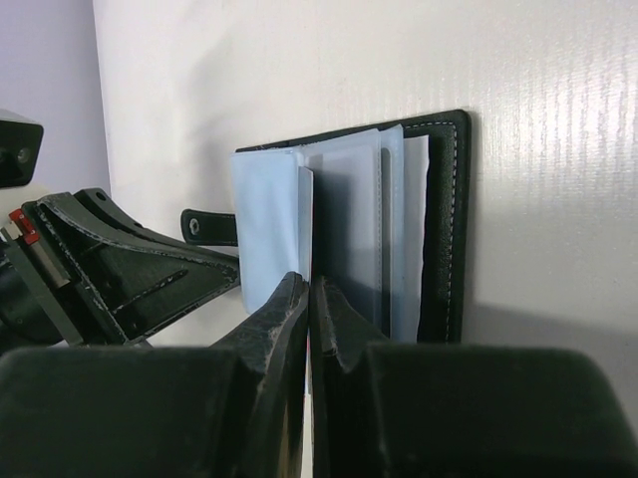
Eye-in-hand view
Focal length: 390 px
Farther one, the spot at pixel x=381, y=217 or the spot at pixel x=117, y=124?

spot at pixel x=117, y=124

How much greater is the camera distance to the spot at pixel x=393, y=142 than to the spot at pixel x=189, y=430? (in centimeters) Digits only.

9.4

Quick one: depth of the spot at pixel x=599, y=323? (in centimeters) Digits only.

9.6

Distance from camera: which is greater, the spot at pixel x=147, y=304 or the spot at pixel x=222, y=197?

spot at pixel x=222, y=197

